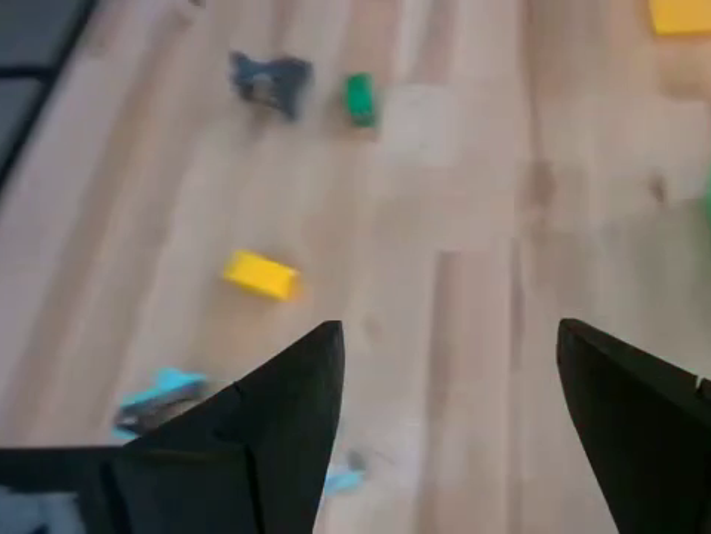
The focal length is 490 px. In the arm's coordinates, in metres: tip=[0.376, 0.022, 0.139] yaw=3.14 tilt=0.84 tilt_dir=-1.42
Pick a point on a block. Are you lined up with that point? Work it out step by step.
Block: pixel (252, 272)
Where the gripper would land if lowered straight down: (488, 435)
Error right in the picture ≈ -0.124 m
Error up in the picture ≈ 0.086 m
Picture right, in the arm's axes = (cos(yaw), sin(yaw)) = (cos(3.14), sin(3.14)) = (-1.000, 0.002)
Picture up, in the arm's axes = (-sin(yaw), cos(yaw)) = (-0.002, -1.000)
Move = error right × picture right + error up × picture up = -0.124 × (-1.000, 0.002) + 0.086 × (-0.002, -1.000) = (0.124, -0.086) m
Goal = tip + move = (0.376, 0.022) + (0.124, -0.086) = (0.500, -0.064) m
Distance to move = √(0.124² + (-0.086)²) = 0.151 m
Lined up (within 0.02 m)? 0.151 ≥ 0.02, so no
